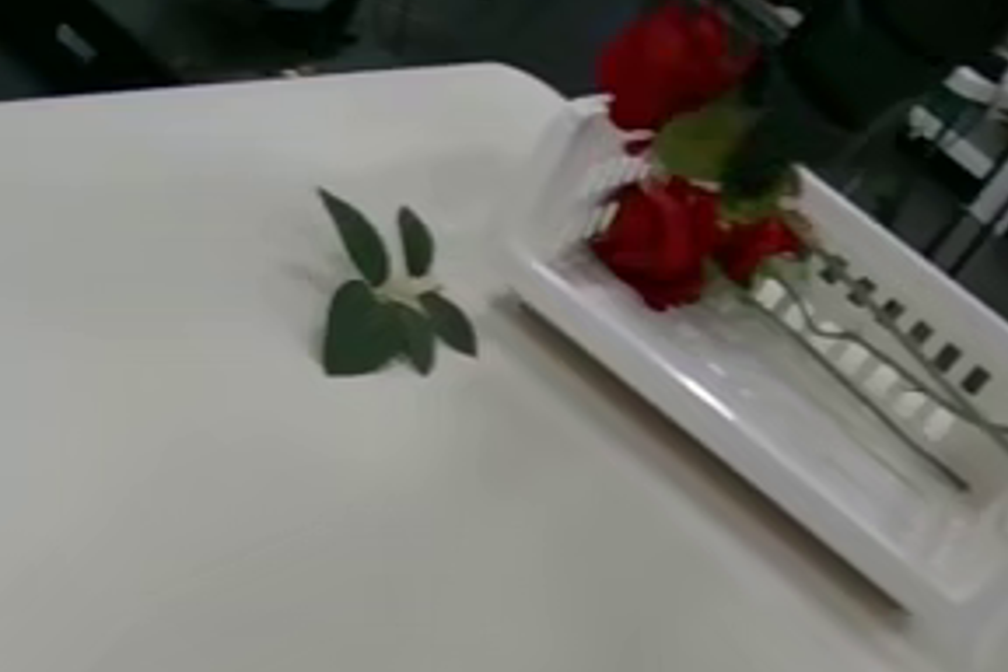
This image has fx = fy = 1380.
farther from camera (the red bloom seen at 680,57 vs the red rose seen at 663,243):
The red rose.
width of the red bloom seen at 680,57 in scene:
6.7 cm.
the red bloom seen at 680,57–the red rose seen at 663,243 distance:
21.7 cm.
